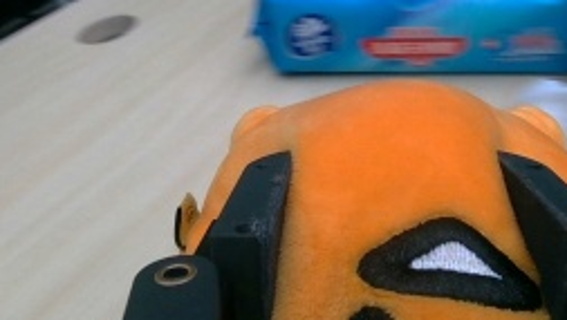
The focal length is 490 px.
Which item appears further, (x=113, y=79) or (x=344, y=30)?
(x=113, y=79)

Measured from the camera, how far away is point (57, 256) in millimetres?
255

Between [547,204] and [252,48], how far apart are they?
1.028 feet

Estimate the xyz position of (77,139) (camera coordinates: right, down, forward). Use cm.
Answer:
(-12.8, -1.3, 32.5)

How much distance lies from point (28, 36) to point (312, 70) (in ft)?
0.934

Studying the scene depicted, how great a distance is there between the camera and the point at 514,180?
8.5 centimetres

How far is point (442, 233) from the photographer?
8.1cm

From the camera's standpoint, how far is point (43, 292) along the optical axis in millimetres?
241

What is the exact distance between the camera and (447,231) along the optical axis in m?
0.081

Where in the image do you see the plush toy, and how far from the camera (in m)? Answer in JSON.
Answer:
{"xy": [413, 258], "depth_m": 0.079}

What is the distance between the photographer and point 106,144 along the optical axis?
31.5 centimetres

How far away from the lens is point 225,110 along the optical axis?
315mm

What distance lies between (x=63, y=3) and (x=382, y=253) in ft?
6.997

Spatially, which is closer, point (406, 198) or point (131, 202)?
point (406, 198)

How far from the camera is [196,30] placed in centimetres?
40.3

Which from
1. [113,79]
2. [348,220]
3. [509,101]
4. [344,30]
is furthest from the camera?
[113,79]

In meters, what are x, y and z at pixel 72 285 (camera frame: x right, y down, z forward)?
(-0.096, 0.058, 0.240)
